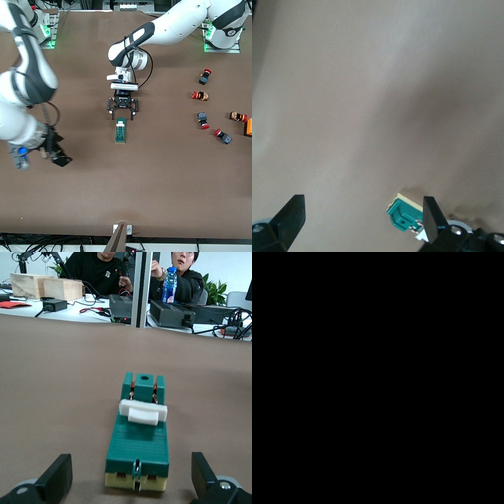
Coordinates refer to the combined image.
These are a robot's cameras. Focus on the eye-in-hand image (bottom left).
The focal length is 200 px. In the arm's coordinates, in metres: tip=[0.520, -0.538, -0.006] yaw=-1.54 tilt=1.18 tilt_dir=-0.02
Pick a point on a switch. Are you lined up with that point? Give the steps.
Switch: pixel (138, 435)
Where the gripper would land if lowered straight down: (132, 457)
Offset right in the image ≈ 0.003 m
Offset up in the image ≈ -0.004 m
Image right, in the arm's axes = (cos(yaw), sin(yaw)) = (cos(-1.54), sin(-1.54)) = (0.031, -1.000)
Image up, in the arm's axes = (-sin(yaw), cos(yaw)) = (1.000, 0.031)
Move = offset right · image right + offset up · image up = 0.003 · (0.031, -1.000) + (-0.004) · (1.000, 0.031) = (-0.004, -0.003) m
Target = tip + move = (0.520, -0.538) + (-0.004, -0.003) = (0.516, -0.541) m
Distance to move = √((-0.004)² + (-0.003)²) = 0.005 m
Lined up (within 0.02 m)? 0.005 < 0.02, so yes
